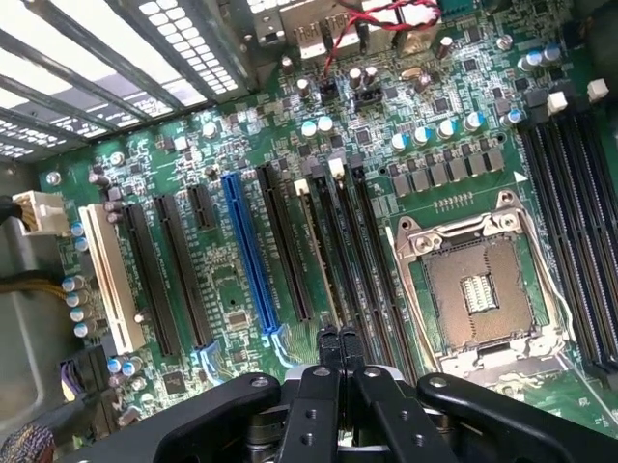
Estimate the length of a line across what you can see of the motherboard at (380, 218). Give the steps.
True size ≈ 30.2 cm
Endpoints: (68, 218), (604, 218)
Apparent size = 604 − 68 = 536 px
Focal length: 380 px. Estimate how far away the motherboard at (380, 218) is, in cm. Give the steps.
Depth = focal length × true size / apparent size = 380 × 30.2 / 536 = 21.4 cm
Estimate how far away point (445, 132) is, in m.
0.20
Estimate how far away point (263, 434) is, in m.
0.10
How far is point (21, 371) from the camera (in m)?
0.19
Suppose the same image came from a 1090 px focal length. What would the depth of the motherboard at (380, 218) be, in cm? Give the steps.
Depth = focal length × true size / apparent size = 1090 × 30.2 / 536 = 61.4 cm
